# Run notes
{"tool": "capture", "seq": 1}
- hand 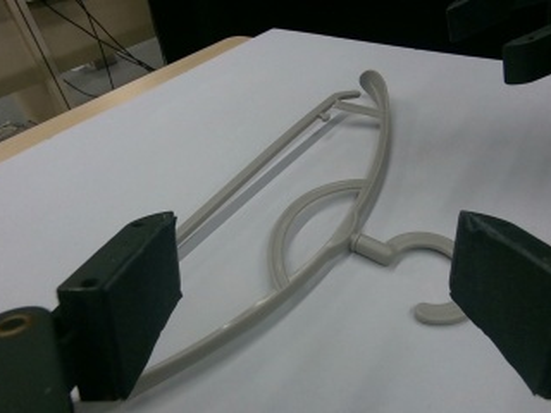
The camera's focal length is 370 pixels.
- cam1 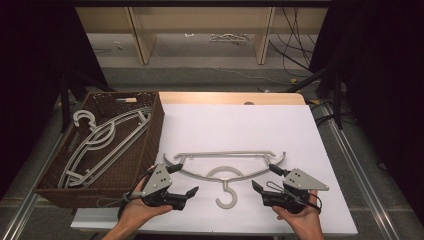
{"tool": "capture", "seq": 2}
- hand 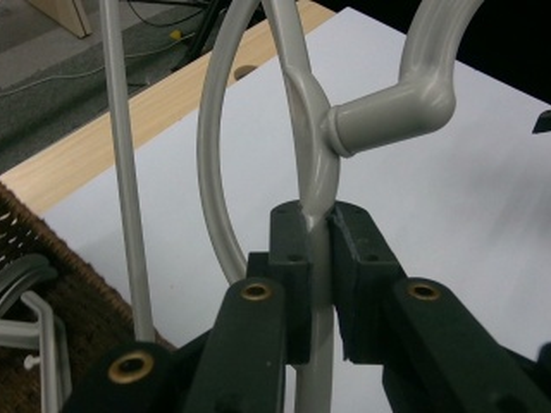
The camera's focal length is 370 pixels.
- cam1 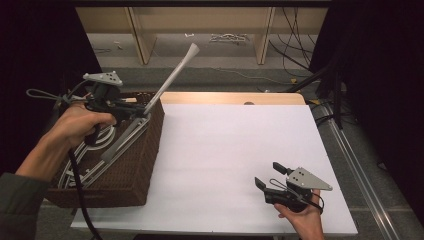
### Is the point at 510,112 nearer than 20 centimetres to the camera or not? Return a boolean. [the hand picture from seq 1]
false

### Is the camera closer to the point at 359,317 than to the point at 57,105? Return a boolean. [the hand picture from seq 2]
true

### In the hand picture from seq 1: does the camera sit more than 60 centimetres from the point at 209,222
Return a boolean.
false

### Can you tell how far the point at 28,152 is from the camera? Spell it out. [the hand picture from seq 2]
one hundred twenty-five centimetres

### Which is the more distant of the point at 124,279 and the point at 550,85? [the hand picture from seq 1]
the point at 550,85

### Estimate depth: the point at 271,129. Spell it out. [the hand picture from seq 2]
forty-eight centimetres

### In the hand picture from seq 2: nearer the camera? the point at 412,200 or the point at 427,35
the point at 427,35

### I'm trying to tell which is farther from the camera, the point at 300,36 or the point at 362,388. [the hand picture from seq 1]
the point at 300,36

